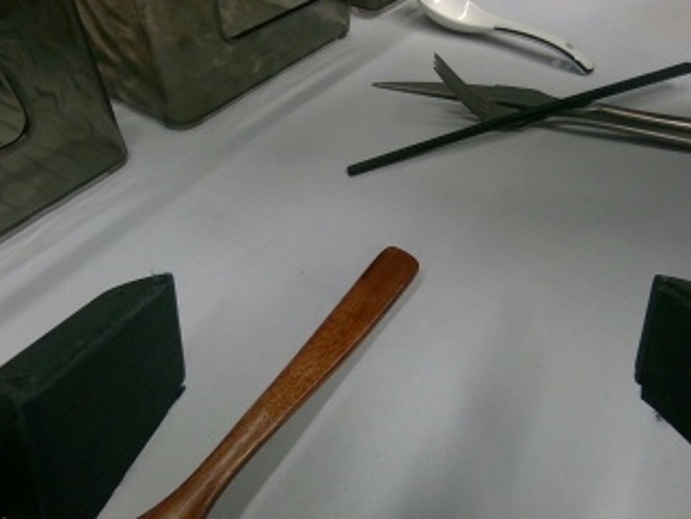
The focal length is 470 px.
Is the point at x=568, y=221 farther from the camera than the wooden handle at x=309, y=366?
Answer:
Yes.
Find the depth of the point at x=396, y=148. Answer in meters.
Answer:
0.229
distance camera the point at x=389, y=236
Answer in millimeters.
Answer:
191
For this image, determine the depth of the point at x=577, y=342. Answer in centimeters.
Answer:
16.2
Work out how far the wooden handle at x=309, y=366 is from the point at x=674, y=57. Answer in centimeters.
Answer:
34.0
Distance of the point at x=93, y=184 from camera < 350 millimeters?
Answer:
Yes.
